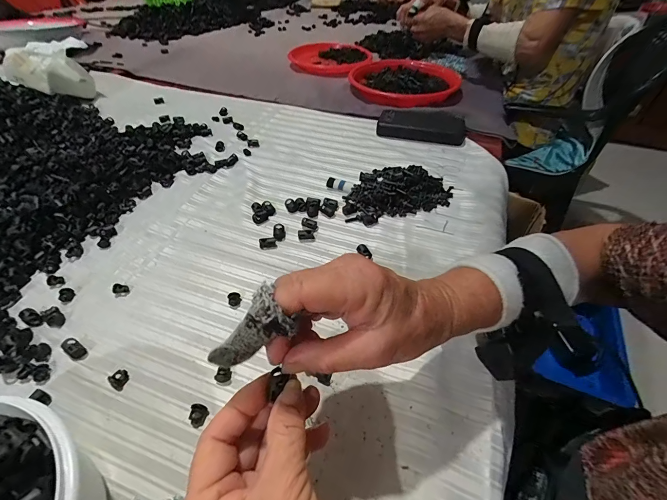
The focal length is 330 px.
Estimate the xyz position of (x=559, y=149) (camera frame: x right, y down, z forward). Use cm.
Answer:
(47.9, -21.3, 69.9)

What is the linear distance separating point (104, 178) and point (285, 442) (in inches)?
18.15

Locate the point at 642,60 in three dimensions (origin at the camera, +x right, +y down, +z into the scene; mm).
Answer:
(560, -344, 598)

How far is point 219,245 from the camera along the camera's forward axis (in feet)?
1.335

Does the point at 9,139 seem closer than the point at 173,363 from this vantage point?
No

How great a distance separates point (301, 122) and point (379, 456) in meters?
0.576

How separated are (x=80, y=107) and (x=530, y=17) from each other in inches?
32.06

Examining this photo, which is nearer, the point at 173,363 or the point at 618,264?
the point at 618,264

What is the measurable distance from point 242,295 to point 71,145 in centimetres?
41.8

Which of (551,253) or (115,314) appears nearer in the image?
(551,253)

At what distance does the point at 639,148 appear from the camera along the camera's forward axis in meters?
0.959

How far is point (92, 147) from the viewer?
1.701 ft

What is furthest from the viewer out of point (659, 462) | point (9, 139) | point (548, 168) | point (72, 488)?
point (548, 168)

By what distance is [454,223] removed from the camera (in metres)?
0.434

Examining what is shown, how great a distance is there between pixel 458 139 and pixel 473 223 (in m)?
0.204

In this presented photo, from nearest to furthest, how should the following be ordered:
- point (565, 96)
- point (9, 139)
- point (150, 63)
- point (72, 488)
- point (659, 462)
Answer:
point (72, 488)
point (659, 462)
point (9, 139)
point (565, 96)
point (150, 63)

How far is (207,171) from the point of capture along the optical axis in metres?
0.518

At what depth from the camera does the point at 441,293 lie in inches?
8.88

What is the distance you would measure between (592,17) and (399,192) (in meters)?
0.429

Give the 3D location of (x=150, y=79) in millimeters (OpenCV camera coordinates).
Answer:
(-442, -411, 796)

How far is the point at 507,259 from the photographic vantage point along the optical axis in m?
0.262

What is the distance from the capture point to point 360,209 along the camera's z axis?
45.4 cm

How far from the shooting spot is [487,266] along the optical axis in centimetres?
25.3
